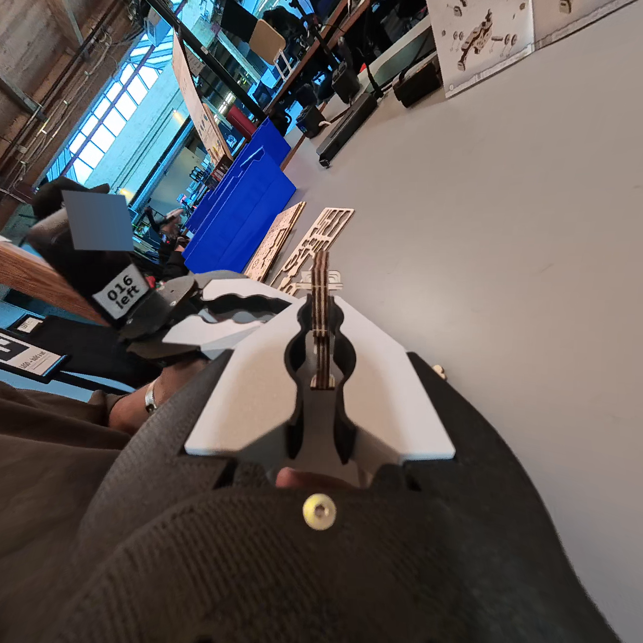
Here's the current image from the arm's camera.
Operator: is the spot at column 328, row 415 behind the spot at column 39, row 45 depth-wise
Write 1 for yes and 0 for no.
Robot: 0
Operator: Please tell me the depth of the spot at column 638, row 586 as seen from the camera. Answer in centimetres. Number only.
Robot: 8.5
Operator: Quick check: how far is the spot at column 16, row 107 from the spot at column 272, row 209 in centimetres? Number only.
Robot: 618.4
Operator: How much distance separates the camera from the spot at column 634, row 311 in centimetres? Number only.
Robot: 11.5
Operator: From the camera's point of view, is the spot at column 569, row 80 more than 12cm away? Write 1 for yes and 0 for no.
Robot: 1
